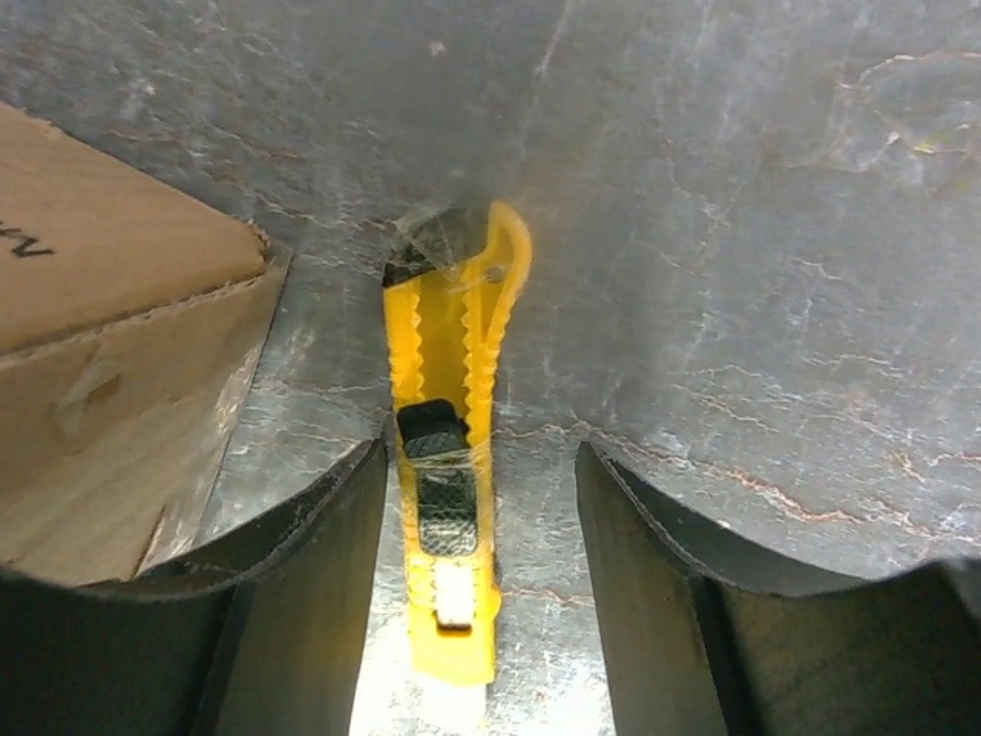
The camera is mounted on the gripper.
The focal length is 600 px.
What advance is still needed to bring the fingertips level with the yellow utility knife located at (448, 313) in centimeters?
1.5

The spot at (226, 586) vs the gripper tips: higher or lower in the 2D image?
lower

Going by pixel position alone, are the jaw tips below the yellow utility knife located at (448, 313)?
yes

